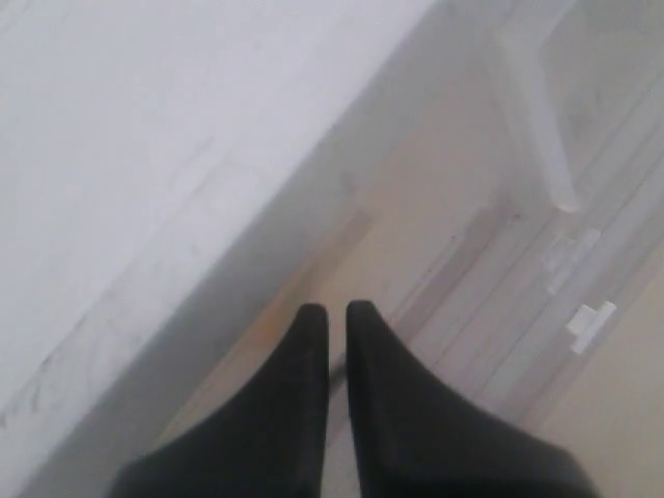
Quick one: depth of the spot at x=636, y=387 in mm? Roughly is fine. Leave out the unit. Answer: 254
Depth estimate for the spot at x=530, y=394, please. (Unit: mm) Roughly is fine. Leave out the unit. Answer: 269
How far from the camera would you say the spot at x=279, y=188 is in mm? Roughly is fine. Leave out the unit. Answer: 93
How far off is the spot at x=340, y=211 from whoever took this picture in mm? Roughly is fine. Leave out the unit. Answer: 106
